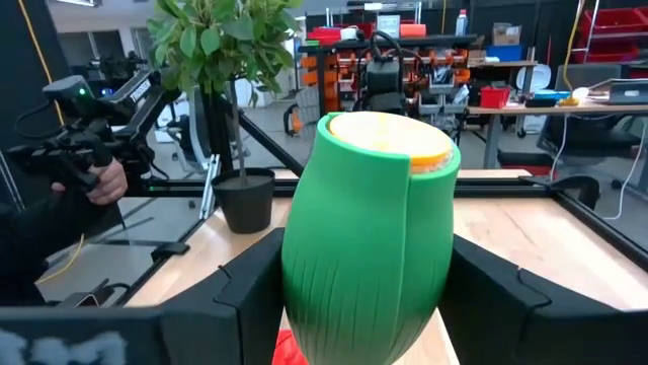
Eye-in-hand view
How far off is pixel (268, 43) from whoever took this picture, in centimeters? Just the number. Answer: 48.5
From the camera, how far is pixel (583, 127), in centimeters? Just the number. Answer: 234.3
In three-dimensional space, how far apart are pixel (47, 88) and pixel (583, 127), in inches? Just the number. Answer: 116.7
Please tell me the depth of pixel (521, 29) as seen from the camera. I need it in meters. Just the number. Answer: 3.883
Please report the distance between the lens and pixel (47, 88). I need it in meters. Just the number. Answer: 0.599
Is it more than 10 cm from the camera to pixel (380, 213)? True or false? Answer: False.
